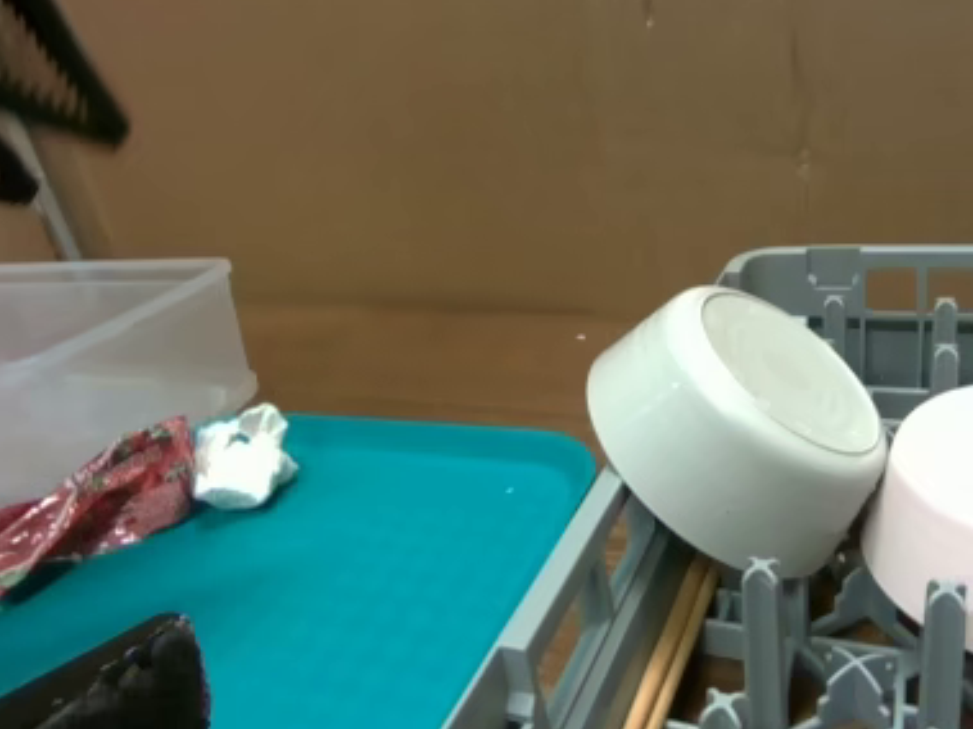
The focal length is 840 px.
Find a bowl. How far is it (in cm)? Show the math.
Location: (735, 414)
Edges: (638, 326), (845, 533)
Apparent size = √((845 - 638)² + (533 - 326)²) = 293 px
Actual size ≈ 10.0 cm
Depth = focal length × actual size / apparent size = 840 × 10.0 / 293 = 28.7 cm
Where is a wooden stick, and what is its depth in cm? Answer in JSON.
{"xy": [653, 676], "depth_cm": 29.0}
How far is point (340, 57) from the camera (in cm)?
68.9
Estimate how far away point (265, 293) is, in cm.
85.5
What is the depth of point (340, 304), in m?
0.812
